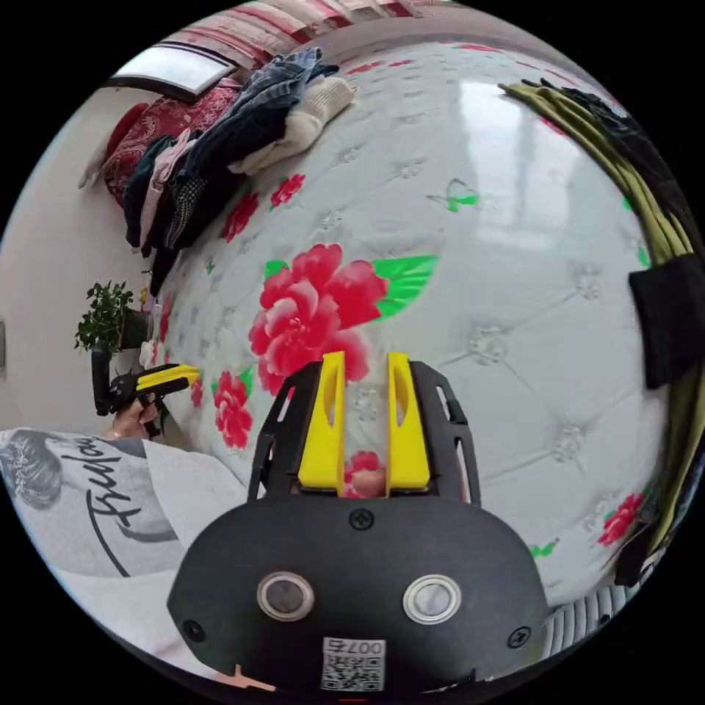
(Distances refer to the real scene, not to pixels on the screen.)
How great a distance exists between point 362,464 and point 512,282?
201 millimetres

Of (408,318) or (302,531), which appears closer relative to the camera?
(302,531)

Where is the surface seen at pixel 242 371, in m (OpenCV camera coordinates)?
(-0.158, 0.017, 0.272)

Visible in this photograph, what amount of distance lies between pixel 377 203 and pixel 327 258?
0.277 ft

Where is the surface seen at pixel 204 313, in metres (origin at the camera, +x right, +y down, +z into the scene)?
(-0.310, -0.096, 0.361)

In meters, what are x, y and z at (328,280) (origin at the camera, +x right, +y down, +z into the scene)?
(-0.025, -0.082, 0.207)

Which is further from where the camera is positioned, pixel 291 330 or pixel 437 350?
pixel 291 330

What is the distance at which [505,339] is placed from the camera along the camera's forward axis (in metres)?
0.128

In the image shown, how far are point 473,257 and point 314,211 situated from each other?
0.207 metres

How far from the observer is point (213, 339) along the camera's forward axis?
1.079ft

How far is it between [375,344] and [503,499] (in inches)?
6.86

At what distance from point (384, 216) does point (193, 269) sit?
1.821ft

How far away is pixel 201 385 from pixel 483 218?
50.0 centimetres

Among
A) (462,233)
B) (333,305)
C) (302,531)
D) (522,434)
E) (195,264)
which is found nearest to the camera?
(302,531)

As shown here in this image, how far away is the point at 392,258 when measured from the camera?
17.4 cm

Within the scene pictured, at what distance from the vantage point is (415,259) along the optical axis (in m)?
0.164

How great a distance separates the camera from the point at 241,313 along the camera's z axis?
0.932 feet

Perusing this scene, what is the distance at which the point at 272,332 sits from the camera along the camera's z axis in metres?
0.243

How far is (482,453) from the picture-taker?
13.0 centimetres

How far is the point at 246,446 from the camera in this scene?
26.4 centimetres

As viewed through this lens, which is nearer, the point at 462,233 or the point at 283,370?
the point at 462,233

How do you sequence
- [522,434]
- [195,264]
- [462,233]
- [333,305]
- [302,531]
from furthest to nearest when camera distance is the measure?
[195,264] > [333,305] > [462,233] > [522,434] > [302,531]

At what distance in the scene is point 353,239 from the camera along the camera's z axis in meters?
0.196
